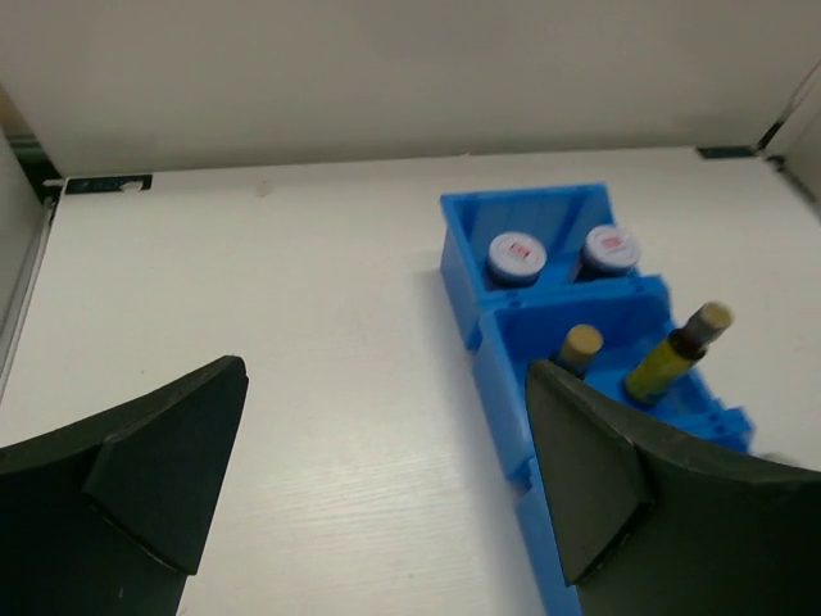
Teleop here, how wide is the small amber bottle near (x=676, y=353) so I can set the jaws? 3.4 centimetres
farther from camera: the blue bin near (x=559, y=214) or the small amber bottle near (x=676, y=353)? the blue bin
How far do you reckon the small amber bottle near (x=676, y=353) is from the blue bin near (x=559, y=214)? 22.0 centimetres
